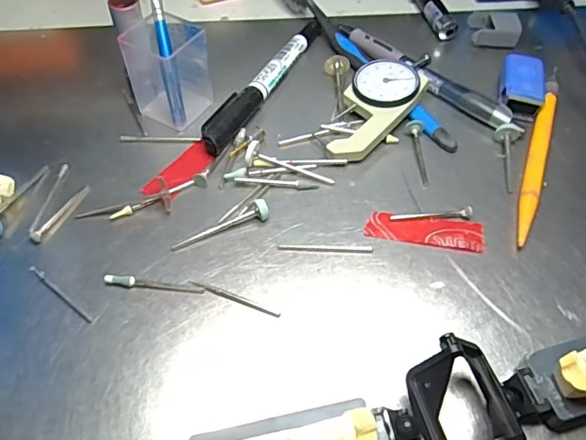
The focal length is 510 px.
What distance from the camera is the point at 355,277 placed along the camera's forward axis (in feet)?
0.743

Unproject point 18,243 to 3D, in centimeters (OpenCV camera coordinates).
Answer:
(-12.9, 1.1, 23.8)

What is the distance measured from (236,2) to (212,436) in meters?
0.306

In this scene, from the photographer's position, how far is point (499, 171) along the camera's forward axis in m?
0.267

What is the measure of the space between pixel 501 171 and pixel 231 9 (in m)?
0.224

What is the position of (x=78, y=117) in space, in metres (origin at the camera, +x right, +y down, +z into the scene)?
(-0.123, -0.059, 0.291)

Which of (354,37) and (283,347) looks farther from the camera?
(354,37)

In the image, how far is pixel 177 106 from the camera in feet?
0.923

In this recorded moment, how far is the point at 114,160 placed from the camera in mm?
269

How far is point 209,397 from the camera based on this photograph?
0.639ft

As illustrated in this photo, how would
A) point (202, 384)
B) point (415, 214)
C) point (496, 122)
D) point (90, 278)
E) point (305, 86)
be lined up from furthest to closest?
point (305, 86) > point (496, 122) > point (415, 214) > point (90, 278) > point (202, 384)

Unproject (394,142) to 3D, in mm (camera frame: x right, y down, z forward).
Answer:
(56, -43, 278)

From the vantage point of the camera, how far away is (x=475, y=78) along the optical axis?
0.321 meters

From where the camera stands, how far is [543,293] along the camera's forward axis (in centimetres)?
22.3

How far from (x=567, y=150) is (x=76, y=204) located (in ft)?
0.859

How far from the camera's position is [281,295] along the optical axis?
220 millimetres

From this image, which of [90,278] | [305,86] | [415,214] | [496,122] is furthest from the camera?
[305,86]

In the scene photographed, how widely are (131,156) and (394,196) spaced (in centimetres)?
14.1

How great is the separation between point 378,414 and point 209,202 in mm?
128

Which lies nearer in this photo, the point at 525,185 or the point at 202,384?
the point at 202,384

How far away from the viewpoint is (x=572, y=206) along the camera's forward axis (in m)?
0.256

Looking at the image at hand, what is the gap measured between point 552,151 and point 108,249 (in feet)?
0.775

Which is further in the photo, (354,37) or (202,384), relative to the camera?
(354,37)
